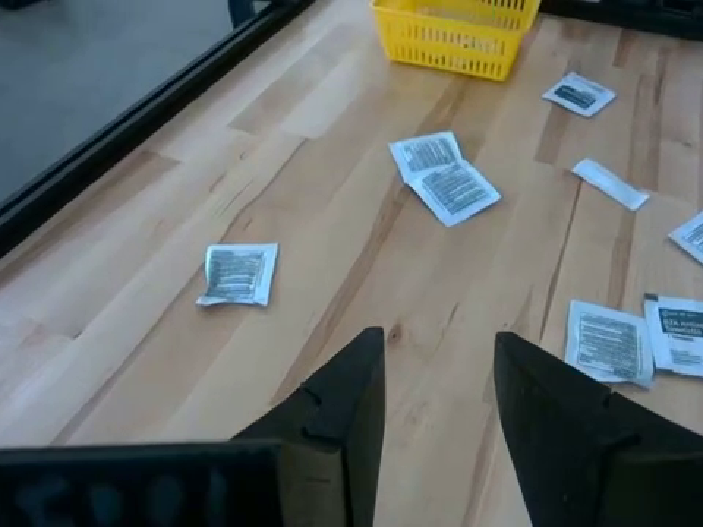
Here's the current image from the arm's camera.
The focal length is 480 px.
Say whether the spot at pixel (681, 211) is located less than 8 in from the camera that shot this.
nope
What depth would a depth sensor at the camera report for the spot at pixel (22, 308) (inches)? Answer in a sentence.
The distance from the camera to the spot at pixel (22, 308) is 12.8 in.
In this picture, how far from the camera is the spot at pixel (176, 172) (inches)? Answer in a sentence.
Relative to the camera, the spot at pixel (176, 172) sits at a depth of 15.8 in.
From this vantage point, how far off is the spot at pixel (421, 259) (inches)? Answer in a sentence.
Seen from the camera, the spot at pixel (421, 259) lies at a depth of 12.8 in.
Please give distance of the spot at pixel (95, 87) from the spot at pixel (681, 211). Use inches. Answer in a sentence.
A string stretched from the spot at pixel (95, 87) to the spot at pixel (681, 211) would measure 96.1 in.
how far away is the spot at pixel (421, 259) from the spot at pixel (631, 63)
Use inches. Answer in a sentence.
The distance from the spot at pixel (631, 63) to the spot at pixel (421, 259) is 13.8 in.
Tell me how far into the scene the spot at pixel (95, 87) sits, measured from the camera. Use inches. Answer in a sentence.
The camera is separated from the spot at pixel (95, 87) by 87.2 in.
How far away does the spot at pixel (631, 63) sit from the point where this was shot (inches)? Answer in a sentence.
From where the picture was taken, the spot at pixel (631, 63) is about 18.3 in away.
